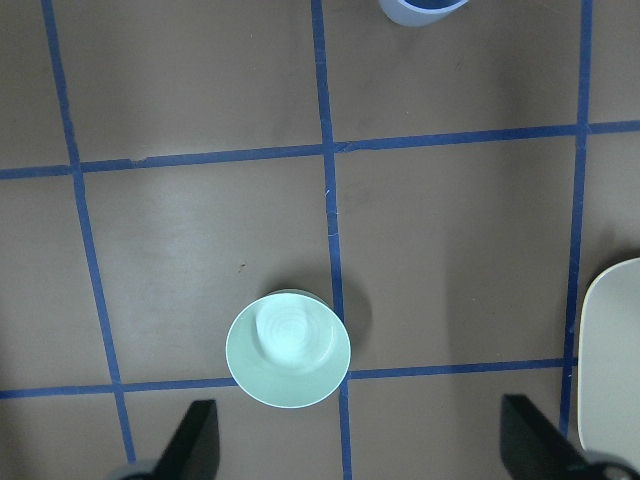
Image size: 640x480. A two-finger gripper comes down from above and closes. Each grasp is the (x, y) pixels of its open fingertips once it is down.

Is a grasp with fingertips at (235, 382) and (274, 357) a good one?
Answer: Yes

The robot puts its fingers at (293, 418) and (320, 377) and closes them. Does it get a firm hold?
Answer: No

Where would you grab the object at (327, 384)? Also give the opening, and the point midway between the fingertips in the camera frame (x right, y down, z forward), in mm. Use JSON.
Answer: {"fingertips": [[305, 359], [366, 353]], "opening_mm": 63, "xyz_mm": [15, 116, 469]}

